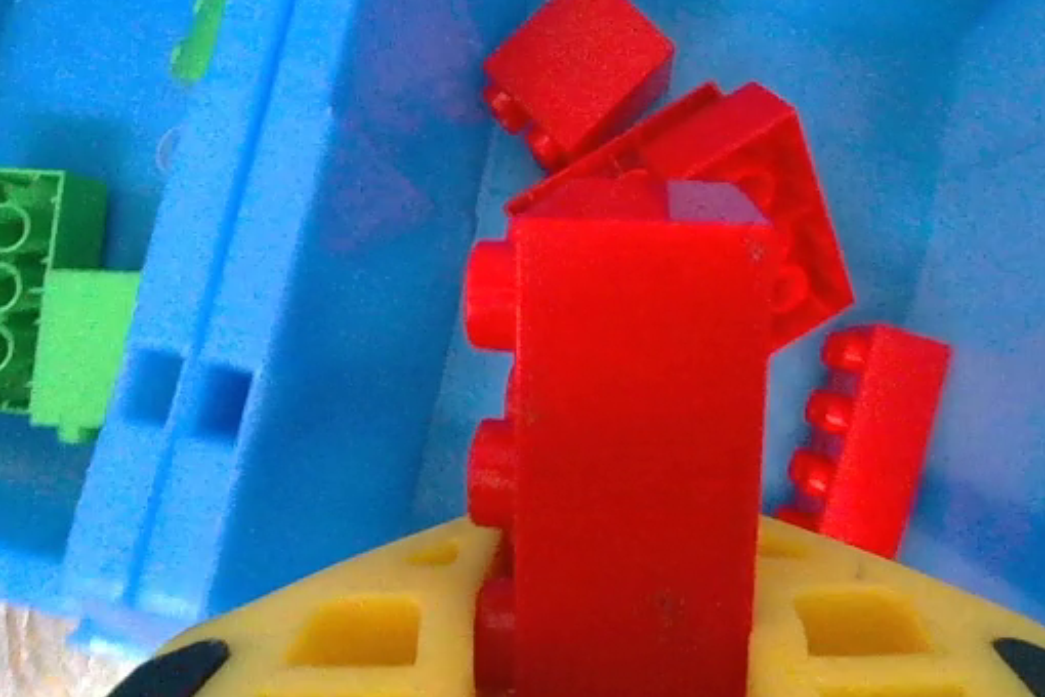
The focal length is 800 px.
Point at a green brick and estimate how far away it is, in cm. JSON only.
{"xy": [87, 302], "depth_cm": 19.7}
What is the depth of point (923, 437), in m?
0.187
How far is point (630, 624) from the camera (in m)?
0.063
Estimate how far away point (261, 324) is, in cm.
11.8
